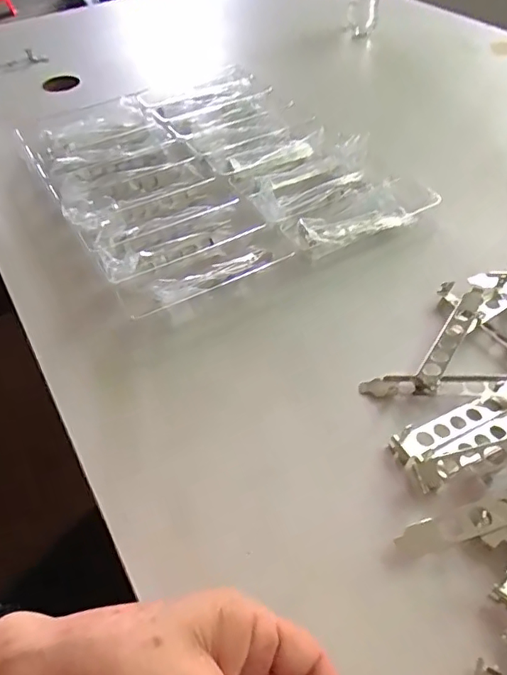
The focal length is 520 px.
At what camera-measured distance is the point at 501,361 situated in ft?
1.378

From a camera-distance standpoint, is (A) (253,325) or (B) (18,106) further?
(B) (18,106)

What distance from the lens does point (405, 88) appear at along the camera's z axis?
895 mm

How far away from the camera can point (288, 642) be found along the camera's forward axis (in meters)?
0.236

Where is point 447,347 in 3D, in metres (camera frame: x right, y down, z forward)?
(0.154, 0.008, 0.410)

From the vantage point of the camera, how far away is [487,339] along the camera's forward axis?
0.430m

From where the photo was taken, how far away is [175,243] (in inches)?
19.31

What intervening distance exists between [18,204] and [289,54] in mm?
564

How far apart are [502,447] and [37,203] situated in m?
0.523

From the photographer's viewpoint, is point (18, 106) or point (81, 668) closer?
point (81, 668)

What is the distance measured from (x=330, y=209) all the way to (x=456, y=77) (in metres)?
0.539

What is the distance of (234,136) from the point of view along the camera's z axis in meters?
0.606

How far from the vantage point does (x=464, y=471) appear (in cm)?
34.0

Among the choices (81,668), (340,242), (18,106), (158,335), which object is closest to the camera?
(81,668)

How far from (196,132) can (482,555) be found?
1.694ft

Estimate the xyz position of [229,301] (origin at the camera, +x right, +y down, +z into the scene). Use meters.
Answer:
(-0.022, -0.033, 0.470)

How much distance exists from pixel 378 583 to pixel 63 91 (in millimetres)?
797

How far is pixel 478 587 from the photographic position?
0.305 meters

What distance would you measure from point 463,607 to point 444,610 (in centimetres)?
1.1

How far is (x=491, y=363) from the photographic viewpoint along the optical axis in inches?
16.60

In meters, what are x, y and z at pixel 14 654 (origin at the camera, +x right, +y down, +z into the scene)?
(-0.100, 0.132, 0.215)

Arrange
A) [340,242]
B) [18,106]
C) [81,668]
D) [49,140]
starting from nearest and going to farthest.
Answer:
[81,668] < [340,242] < [49,140] < [18,106]

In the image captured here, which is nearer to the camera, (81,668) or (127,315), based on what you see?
(81,668)
